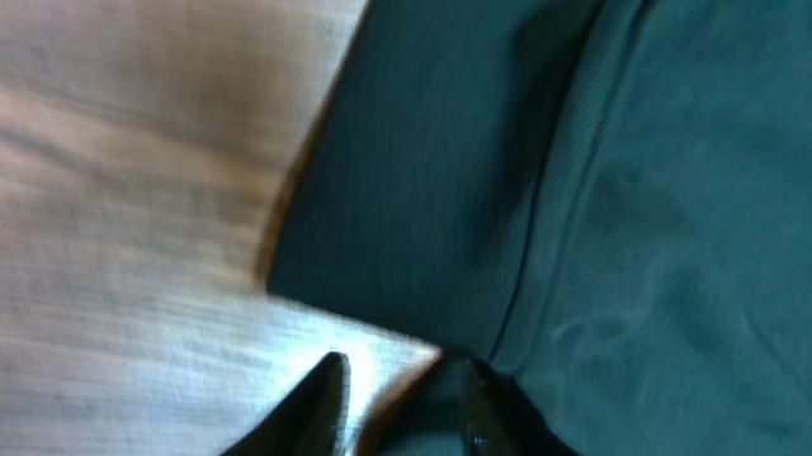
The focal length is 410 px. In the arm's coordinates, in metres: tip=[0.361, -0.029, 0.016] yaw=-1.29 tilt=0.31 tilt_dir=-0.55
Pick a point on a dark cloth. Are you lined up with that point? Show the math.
Dark cloth: pixel (551, 215)
Going straight down, the gripper lands at: (385, 328)
Offset right in the picture ~ 0.046 m
Offset up in the picture ~ 0.032 m
Picture right, in the arm's axes = (cos(yaw), sin(yaw)) = (cos(-1.29), sin(-1.29)) = (0.277, -0.961)
Picture up, in the arm's axes = (-sin(yaw), cos(yaw)) = (0.961, 0.277)
Move = offset right * picture right + offset up * picture up = 0.046 * (0.277, -0.961) + 0.032 * (0.961, 0.277) = (0.043, -0.035) m
Target = tip + move = (0.361, -0.029) + (0.043, -0.035) = (0.404, -0.064) m
Length of the move = sqrt(0.043**2 + (-0.035)**2) = 0.055 m
Lined up (within 0.02 m)? 0.055 >= 0.02, so no
